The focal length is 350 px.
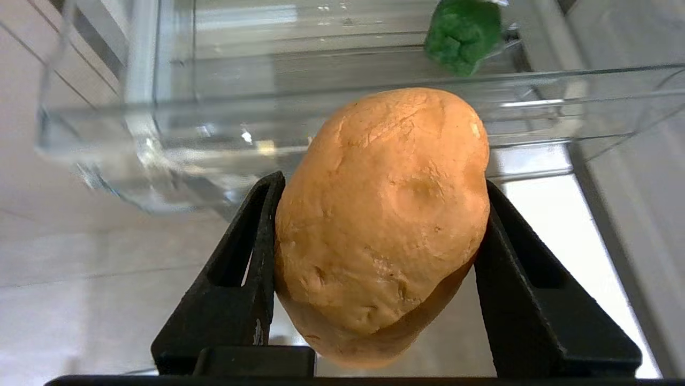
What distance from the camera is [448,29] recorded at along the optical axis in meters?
0.352

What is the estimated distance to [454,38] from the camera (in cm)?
36.0
